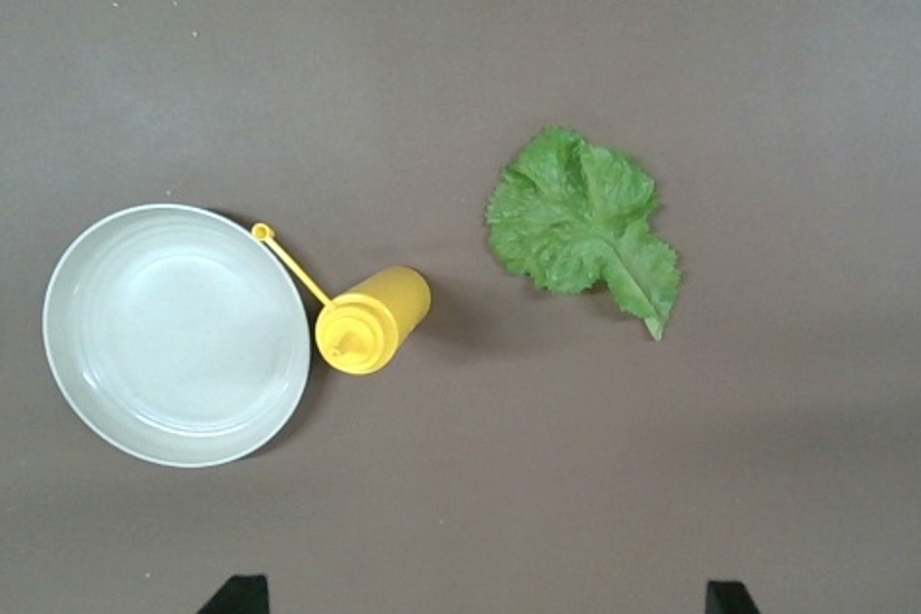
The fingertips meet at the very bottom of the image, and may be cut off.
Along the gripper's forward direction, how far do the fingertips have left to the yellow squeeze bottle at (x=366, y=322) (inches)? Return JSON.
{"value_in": 9.9}
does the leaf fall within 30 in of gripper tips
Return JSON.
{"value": true}
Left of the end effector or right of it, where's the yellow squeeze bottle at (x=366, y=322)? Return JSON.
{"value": "left"}
